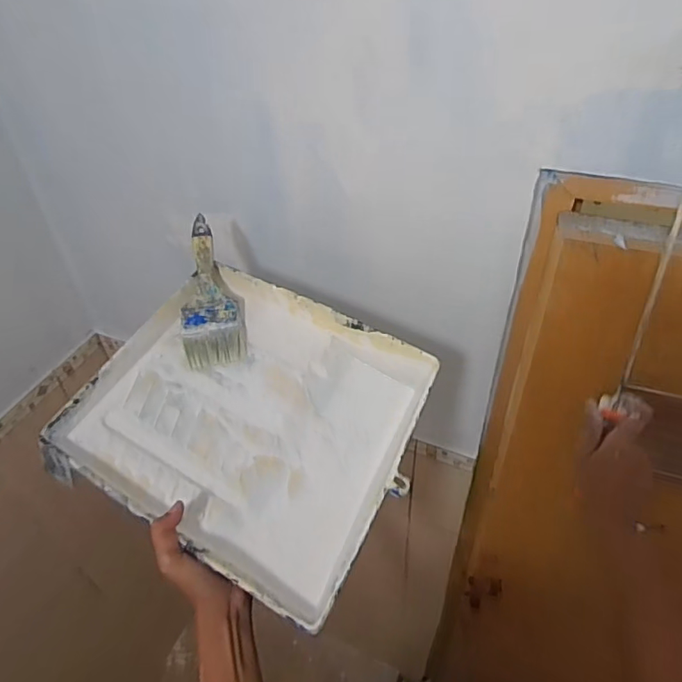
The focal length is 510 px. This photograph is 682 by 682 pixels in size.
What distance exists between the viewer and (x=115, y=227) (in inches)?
45.64

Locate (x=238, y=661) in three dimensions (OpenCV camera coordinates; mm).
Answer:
(-88, 268, 476)

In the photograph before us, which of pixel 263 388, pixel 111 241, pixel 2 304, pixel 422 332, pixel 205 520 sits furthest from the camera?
pixel 111 241

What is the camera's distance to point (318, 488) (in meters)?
0.584

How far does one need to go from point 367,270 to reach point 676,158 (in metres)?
0.403

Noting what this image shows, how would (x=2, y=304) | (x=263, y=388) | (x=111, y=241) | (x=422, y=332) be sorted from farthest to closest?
(x=111, y=241)
(x=2, y=304)
(x=422, y=332)
(x=263, y=388)

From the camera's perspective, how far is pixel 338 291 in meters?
0.800

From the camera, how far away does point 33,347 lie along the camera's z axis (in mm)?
1107

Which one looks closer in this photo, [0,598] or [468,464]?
[468,464]

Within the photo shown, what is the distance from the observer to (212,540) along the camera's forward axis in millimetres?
540

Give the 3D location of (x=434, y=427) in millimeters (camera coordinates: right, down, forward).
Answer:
(200, 174, 1123)

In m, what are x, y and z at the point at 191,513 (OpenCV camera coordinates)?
(-0.154, 0.169, 0.547)

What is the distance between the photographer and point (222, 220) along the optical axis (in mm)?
845

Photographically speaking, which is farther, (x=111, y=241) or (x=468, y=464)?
(x=111, y=241)

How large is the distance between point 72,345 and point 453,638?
130.1 centimetres

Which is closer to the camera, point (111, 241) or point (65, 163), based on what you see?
point (65, 163)

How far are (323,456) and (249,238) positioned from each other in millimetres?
398

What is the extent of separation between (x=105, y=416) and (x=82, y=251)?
698 mm

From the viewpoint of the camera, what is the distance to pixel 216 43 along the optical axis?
0.634 metres

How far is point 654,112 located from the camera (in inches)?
18.75

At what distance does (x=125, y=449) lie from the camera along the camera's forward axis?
57.9 centimetres

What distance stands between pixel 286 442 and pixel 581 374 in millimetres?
445

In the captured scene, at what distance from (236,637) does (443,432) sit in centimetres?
69.9
